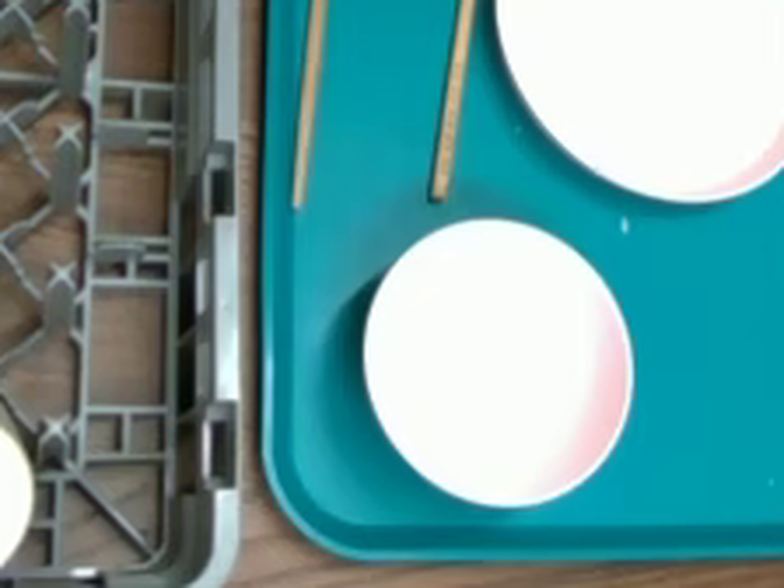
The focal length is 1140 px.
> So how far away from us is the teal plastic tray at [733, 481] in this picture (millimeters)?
Around 542 millimeters
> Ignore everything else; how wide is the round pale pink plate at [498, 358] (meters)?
Around 0.12 meters
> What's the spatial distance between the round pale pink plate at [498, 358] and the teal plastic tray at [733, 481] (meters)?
Around 0.14 meters
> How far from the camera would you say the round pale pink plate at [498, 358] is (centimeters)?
Around 51 centimeters
